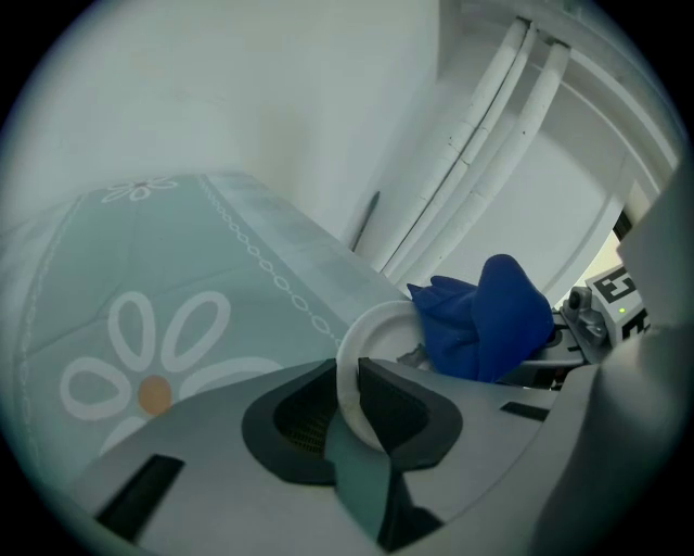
[INFO] the spot at (256, 247) observed depth: 0.17 m
[INFO] the spot at (385, 139) vs the spot at (226, 260) depth delta: 0.49 m
[INFO] 3D dist the spot at (341, 333) to the spot at (256, 247): 0.13 m
[INFO] measured distance the spot at (297, 161) to the spot at (385, 139): 0.47 m
[INFO] the spot at (315, 337) distance from viewpoint: 0.12 m
[INFO] the spot at (240, 354) distance from the spot at (315, 337): 0.05 m
